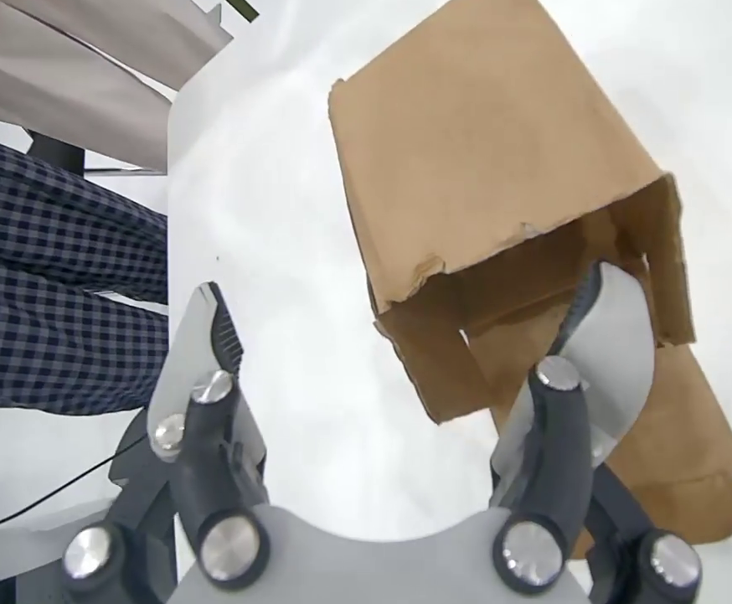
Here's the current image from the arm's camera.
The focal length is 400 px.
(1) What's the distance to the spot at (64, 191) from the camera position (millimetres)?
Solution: Around 541 millimetres.
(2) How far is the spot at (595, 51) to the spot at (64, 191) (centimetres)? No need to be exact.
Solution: Estimated: 63 centimetres.
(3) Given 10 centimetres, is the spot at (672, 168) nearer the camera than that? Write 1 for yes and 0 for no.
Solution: 0
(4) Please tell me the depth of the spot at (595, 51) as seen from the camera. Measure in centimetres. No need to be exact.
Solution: Approximately 17 centimetres.
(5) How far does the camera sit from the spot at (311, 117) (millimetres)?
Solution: 273 millimetres.
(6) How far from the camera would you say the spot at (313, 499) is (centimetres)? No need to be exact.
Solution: It's roughly 23 centimetres from the lens.
